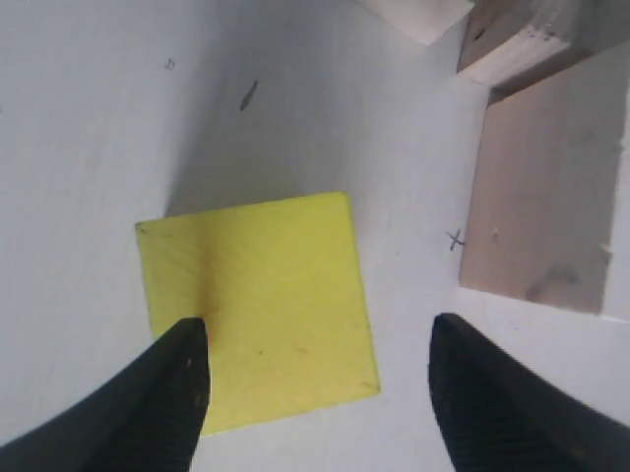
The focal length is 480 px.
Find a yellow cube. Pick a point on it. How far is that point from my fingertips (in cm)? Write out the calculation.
Where the fingertips would meet: at (319, 353), depth: about 12.0 cm
Yellow cube: at (268, 270), depth: about 13.7 cm
Forward = object depth - fingertip depth = 13.7 - 12.0 = 1.7 cm
Right of the fingertips: about -1.4 cm
Down from the fingertips: about -1.9 cm
Total distance = sqrt(forward^2 + right^2 + down^2) = sqrt(1.7^2 + (-1.4)^2 + (-1.9)^2) = 2.9 cm
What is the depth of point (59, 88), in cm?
18.6
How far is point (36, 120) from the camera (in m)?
0.185
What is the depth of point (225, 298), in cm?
13.4
